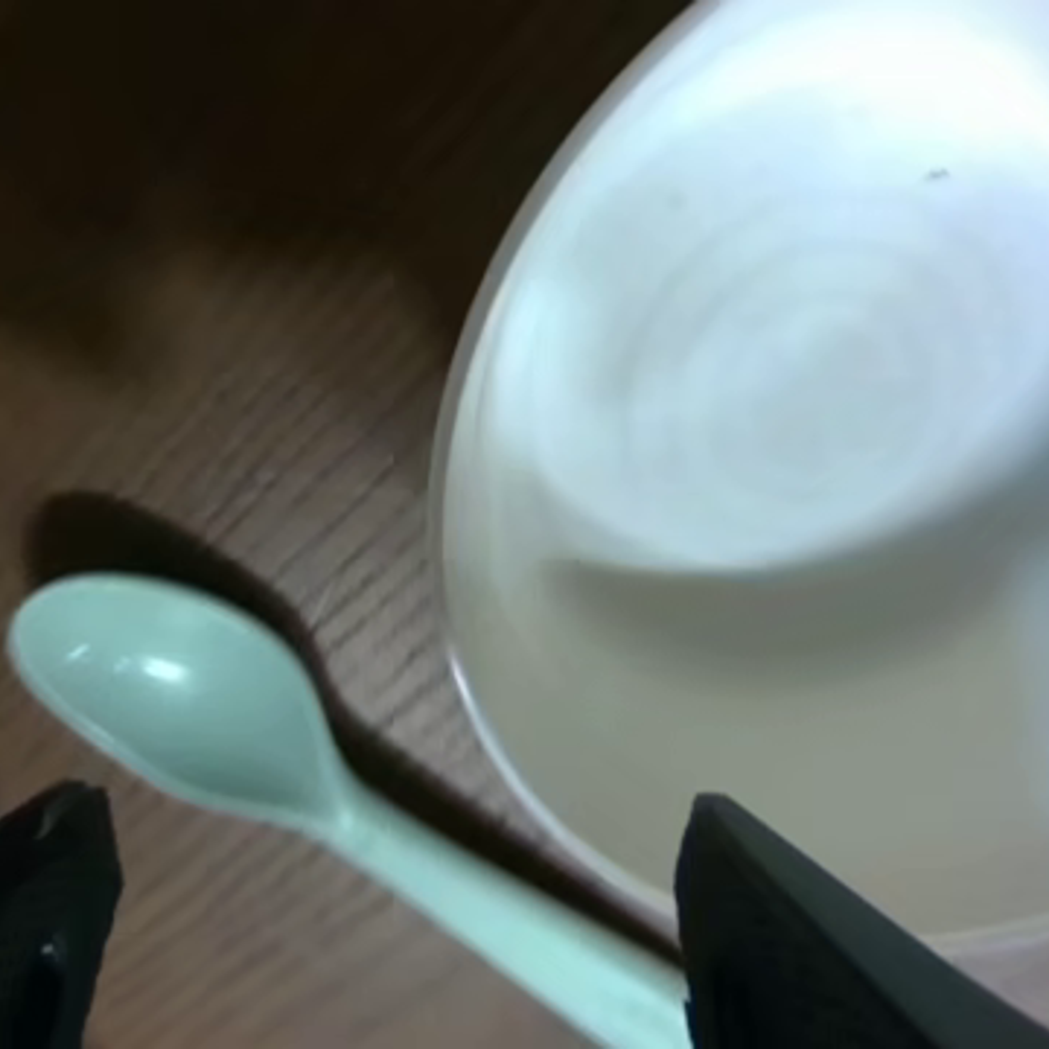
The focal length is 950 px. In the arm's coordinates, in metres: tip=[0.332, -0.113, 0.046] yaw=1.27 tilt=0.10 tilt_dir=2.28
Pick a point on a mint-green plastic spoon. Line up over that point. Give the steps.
Mint-green plastic spoon: at (193, 700)
Going straight down, the gripper lands at: (366, 613)
Gap right in the picture: about -0.026 m
Gap up in the picture: about -0.010 m
Picture right, in the arm's axes = (cos(yaw), sin(yaw)) = (cos(1.27), sin(1.27)) = (0.296, 0.955)
Picture up, in the arm's axes = (-sin(yaw), cos(yaw)) = (-0.955, 0.296)
Move = gap right * picture right + gap up * picture up = -0.026 * (0.296, 0.955) + (-0.010) * (-0.955, 0.296) = (0.002, -0.028) m
Goal = tip + move = (0.332, -0.113) + (0.002, -0.028) = (0.334, -0.141) m
Distance to move = sqrt(0.002^2 + (-0.028)^2) = 0.028 m
Lined up already (within 0.02 m)? 0.028 >= 0.02, so no
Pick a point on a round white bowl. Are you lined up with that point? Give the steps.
Round white bowl: at (831, 438)
Going straight down, the gripper lands at: (366, 613)
Gap right in the picture: about 0.068 m
Gap up in the picture: about 0.030 m
Picture right, in the arm's axes = (cos(yaw), sin(yaw)) = (cos(1.27), sin(1.27)) = (0.296, 0.955)
Picture up, in the arm's axes = (-sin(yaw), cos(yaw)) = (-0.955, 0.296)
Move = gap right * picture right + gap up * picture up = 0.068 * (0.296, 0.955) + 0.030 * (-0.955, 0.296) = (-0.009, 0.074) m
Goal = tip + move = (0.332, -0.113) + (-0.009, 0.074) = (0.323, -0.039) m
Distance to move = sqrt((-0.009)^2 + 0.074^2) = 0.075 m
Lined up (within 0.02 m)? 0.075 >= 0.02, so no
